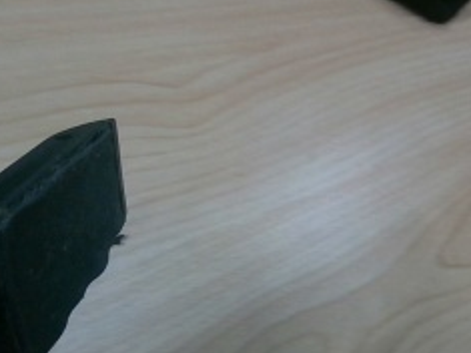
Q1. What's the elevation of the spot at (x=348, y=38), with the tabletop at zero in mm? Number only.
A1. 0

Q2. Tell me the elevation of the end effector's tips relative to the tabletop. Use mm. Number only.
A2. 48

